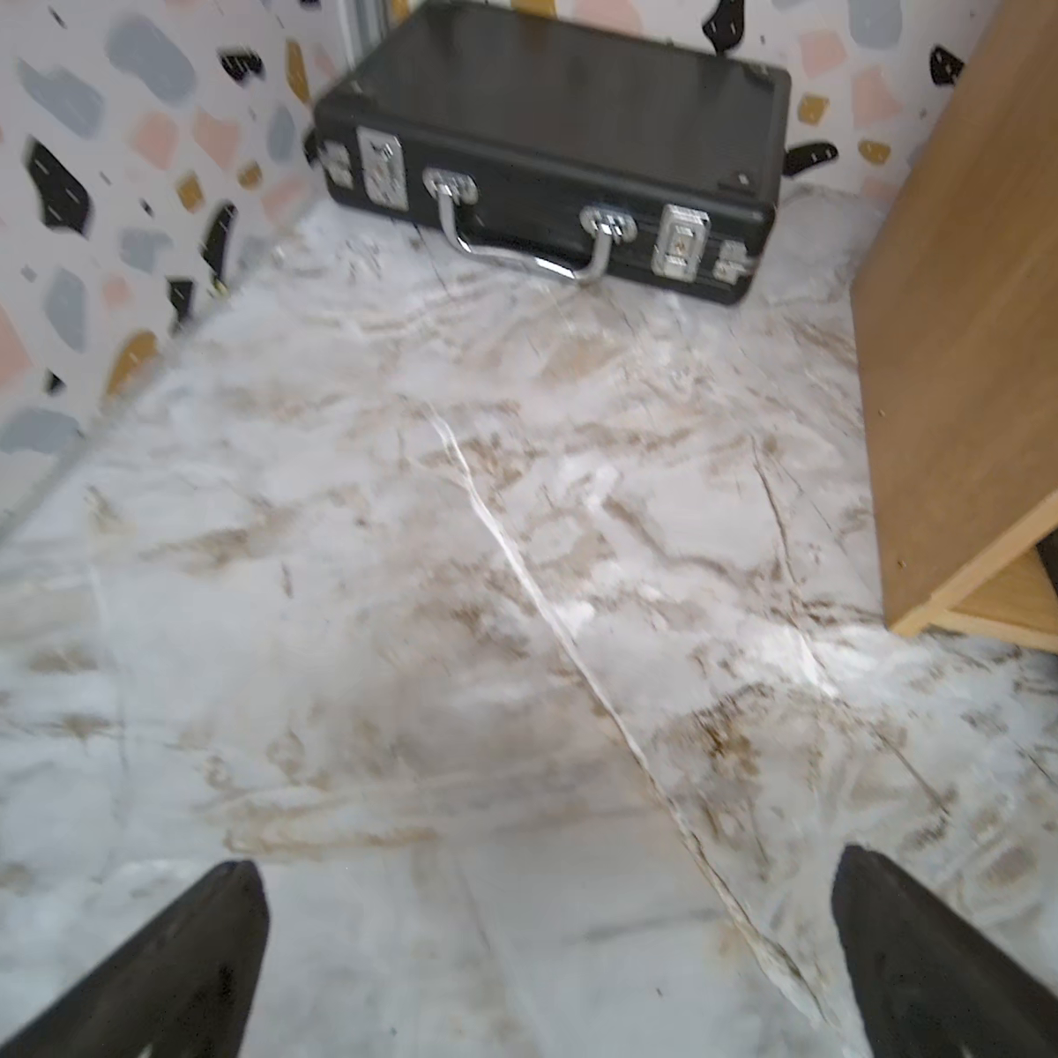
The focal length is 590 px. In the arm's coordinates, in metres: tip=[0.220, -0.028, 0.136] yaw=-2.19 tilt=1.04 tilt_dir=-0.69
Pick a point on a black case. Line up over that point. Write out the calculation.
Black case: pixel (575, 115)
Spot straight below the gripper: (512, 922)
Error right in the picture ≈ 0.025 m
Error up in the picture ≈ 0.396 m
Picture right, in the arm's axes = (cos(yaw), sin(yaw)) = (cos(-2.19), sin(-2.19)) = (-0.580, -0.814)
Picture up, in the arm's axes = (-sin(yaw), cos(yaw)) = (0.814, -0.580)
Move = error right × picture right + error up × picture up = 0.025 × (-0.580, -0.814) + 0.396 × (0.814, -0.580) = (0.308, -0.250) m
Target = tip + move = (0.220, -0.028) + (0.308, -0.250) = (0.528, -0.278) m
Distance to move = √(0.308² + (-0.250)²) = 0.397 m
Lined up before moving (within 0.02 m)? 0.397 ≥ 0.02, so no
